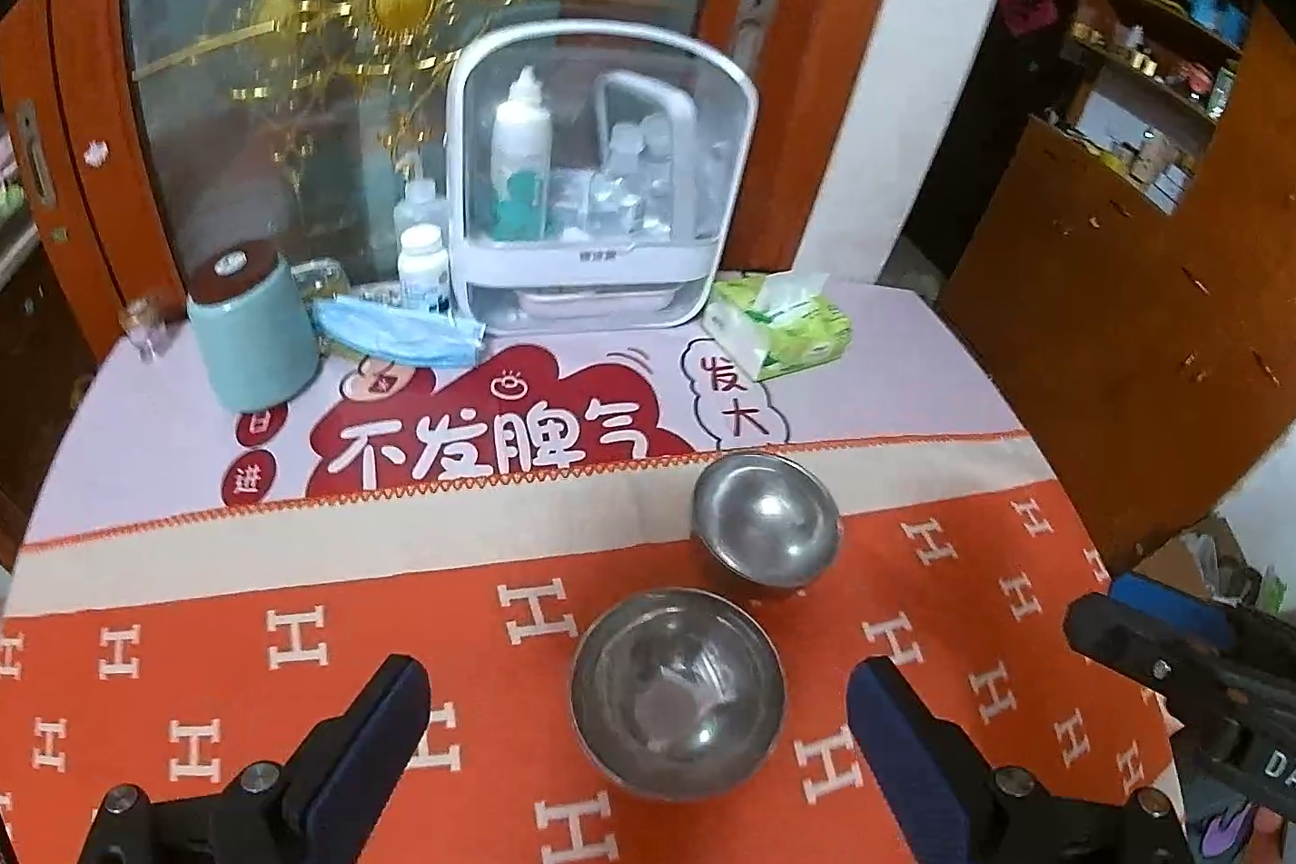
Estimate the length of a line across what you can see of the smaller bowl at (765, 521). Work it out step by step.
Physical size: about 11.0 cm
Edge pixels: (697, 480), (835, 559)
Size in the image = sqrt((835 - 697)^2 + (559 - 480)^2) = 159 px
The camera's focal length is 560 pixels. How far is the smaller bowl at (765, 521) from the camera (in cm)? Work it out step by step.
Distance = focal length * physical size / size in the image = 560 * 11.0 / 159 = 38.7 cm
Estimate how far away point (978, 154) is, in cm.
185.9
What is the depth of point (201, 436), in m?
0.41
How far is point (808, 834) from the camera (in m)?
0.31
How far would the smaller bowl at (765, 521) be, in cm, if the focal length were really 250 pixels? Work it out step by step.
Distance = focal length * physical size / size in the image = 250 * 11.0 / 159 = 17.3 cm
